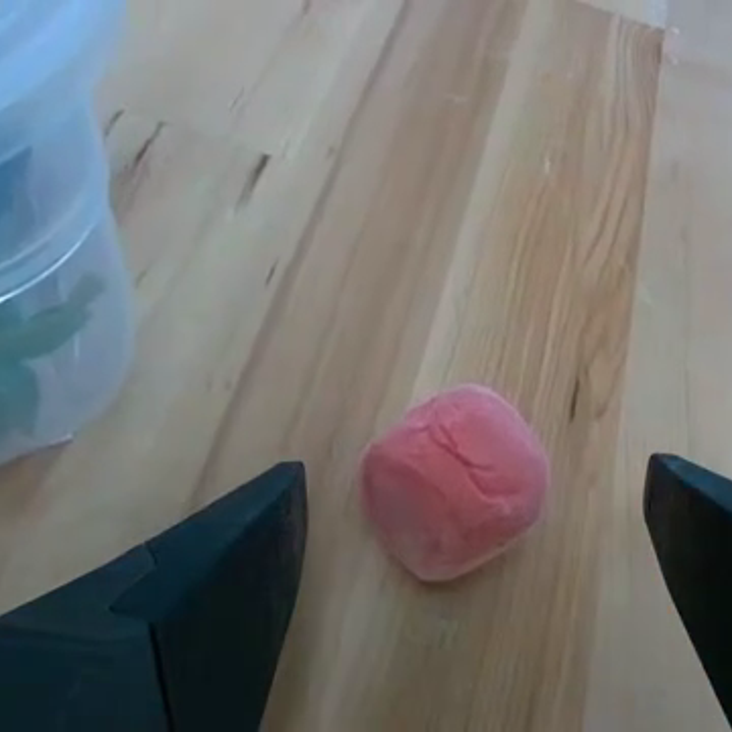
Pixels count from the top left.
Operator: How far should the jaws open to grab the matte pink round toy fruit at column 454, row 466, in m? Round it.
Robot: 0.03
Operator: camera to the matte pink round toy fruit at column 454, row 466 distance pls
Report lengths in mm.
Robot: 106
